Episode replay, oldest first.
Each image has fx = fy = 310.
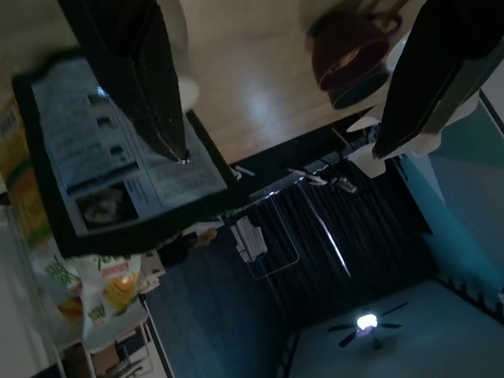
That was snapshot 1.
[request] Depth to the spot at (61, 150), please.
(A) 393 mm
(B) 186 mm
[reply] (B)
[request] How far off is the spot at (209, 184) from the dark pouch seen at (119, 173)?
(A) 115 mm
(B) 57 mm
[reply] (B)
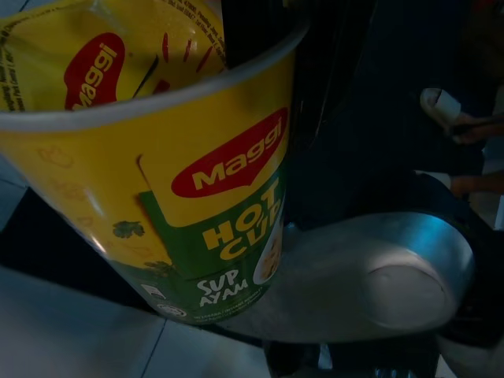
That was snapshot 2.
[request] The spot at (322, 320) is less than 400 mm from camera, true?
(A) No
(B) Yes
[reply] (B)
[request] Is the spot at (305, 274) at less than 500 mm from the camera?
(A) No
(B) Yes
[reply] (B)
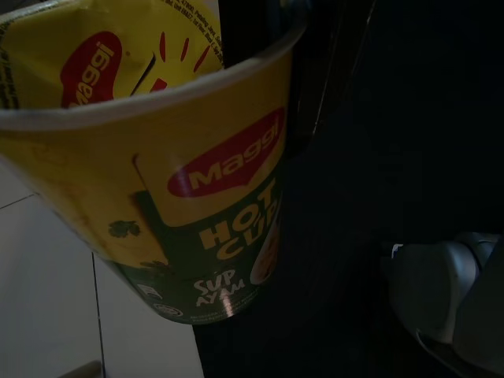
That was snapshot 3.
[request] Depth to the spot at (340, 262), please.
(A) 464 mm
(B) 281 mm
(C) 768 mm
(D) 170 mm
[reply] (A)
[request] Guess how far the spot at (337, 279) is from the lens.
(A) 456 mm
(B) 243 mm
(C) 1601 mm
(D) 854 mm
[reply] (A)
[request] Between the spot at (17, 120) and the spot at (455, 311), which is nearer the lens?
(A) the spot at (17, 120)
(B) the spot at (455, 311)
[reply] (A)
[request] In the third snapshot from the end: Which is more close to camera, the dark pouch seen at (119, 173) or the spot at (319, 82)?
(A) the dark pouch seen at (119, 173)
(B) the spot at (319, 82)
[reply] (A)
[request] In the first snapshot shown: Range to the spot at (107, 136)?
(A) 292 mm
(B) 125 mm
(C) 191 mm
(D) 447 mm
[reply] (C)
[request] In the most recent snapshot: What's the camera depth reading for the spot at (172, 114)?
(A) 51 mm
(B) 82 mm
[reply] (B)
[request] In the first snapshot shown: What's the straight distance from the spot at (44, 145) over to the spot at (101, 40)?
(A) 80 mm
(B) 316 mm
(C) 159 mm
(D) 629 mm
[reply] (C)
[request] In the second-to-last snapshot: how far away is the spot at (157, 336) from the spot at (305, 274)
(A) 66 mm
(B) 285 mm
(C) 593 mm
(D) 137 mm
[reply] (C)
